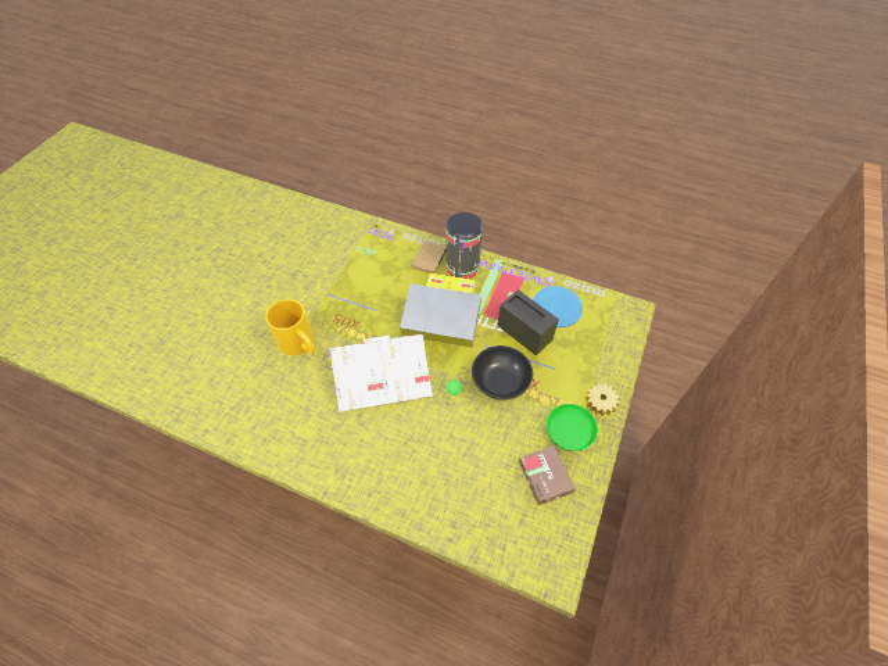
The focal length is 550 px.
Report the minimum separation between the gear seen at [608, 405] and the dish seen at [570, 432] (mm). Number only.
13
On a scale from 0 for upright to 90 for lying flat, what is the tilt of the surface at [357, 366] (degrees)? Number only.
61
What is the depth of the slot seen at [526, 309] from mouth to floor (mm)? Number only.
7
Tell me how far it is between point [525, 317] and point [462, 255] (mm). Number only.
171
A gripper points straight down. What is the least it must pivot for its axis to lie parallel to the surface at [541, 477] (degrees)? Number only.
90
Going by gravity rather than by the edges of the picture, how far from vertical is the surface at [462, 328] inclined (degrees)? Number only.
75
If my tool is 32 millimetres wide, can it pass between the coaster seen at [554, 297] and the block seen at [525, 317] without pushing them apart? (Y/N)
N
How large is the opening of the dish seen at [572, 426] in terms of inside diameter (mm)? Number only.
79
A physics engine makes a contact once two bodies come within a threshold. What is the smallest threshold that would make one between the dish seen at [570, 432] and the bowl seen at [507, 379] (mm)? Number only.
52
